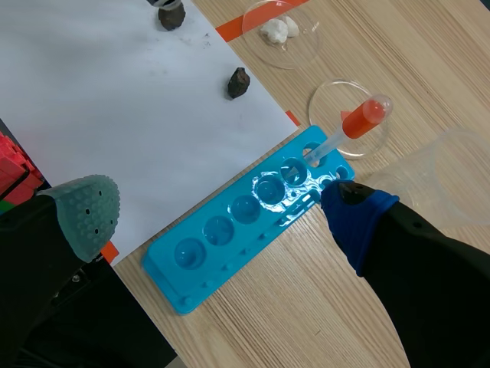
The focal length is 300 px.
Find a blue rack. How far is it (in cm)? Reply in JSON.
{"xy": [253, 222], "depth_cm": 19.7}
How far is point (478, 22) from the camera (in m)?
0.432
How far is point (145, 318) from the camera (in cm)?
24.2
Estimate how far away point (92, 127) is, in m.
0.256
